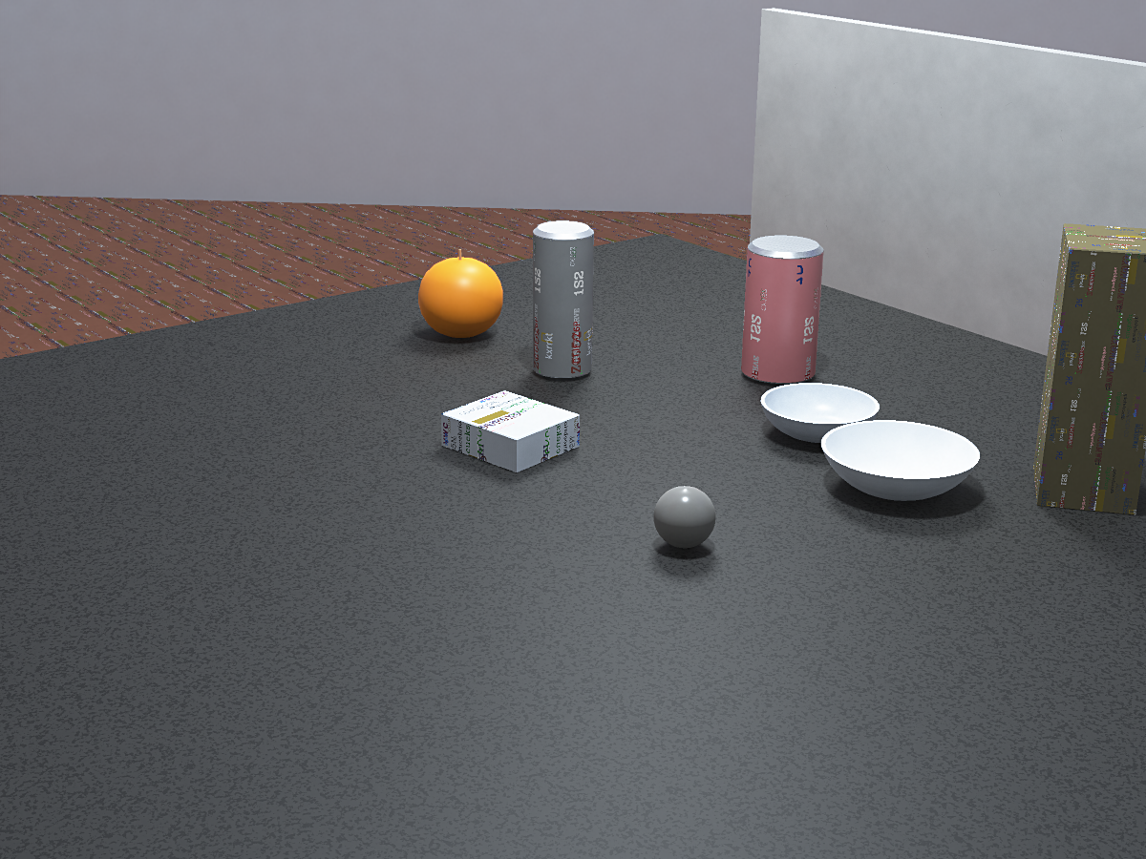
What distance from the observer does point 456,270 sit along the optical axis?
59.55 inches

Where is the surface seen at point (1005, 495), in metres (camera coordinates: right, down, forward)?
(0.323, 0.050, 1.210)

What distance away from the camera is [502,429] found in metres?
1.247

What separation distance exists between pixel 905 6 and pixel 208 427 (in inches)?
151.17

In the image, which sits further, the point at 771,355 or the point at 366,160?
the point at 366,160

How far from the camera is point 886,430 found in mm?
1264

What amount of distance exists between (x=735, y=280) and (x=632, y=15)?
10.592ft

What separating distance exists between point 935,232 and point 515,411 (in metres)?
0.711

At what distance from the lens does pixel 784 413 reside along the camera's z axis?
4.405 feet

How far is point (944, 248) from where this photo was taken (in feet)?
5.878

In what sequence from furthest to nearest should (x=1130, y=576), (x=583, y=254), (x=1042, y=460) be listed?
(x=583, y=254), (x=1042, y=460), (x=1130, y=576)

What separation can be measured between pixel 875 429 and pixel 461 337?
447mm

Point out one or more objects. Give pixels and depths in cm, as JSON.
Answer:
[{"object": "ball", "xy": [684, 516], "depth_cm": 109.5}, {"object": "box", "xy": [1095, 374], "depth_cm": 114.9}]

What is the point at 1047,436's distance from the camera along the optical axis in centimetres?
117.3

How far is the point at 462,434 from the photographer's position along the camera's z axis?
1.269m

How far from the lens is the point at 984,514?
1178 millimetres

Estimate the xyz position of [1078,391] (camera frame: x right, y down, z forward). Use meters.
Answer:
(0.361, -0.027, 1.156)

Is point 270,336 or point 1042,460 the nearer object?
point 1042,460
